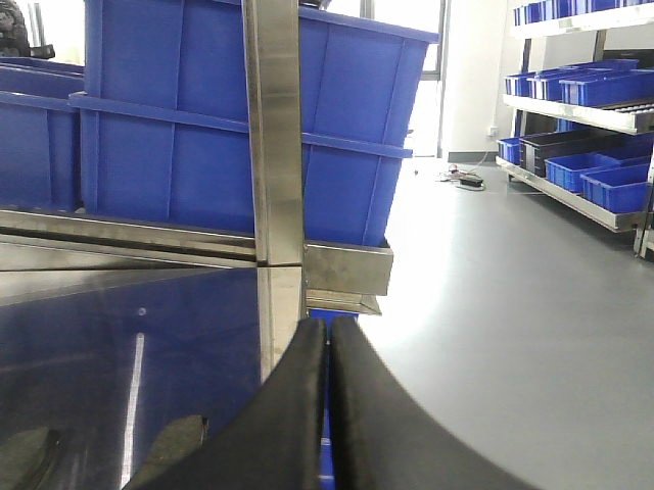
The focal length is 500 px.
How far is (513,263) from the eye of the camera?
9.697ft

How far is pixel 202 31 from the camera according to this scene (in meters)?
0.661

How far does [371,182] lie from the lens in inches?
29.40

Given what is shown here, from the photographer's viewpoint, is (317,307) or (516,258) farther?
(516,258)

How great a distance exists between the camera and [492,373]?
198.1 centimetres

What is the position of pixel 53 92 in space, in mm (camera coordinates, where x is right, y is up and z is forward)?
(-442, 225, 824)

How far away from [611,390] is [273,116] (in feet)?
5.991

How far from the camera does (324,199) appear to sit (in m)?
0.751

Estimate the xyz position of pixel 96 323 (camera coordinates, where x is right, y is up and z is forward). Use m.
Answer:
(-0.234, -0.094, 0.518)

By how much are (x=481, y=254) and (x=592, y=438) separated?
1.552m

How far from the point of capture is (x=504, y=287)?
2681mm

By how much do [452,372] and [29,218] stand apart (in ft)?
5.535

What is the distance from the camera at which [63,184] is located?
2.497 feet

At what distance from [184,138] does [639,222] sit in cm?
318.8

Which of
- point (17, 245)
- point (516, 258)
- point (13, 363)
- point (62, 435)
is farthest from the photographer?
point (516, 258)

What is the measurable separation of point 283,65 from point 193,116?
0.158 m

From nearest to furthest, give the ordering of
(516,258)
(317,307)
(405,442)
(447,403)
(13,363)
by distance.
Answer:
(405,442) < (13,363) < (317,307) < (447,403) < (516,258)

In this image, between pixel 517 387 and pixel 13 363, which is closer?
pixel 13 363

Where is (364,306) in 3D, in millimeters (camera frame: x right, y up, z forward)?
(59, -119, 790)

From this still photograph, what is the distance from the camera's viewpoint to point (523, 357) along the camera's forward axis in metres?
2.075

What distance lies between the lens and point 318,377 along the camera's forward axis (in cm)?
9.1

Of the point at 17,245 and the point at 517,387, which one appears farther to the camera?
the point at 517,387

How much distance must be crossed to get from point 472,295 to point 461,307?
0.486 ft
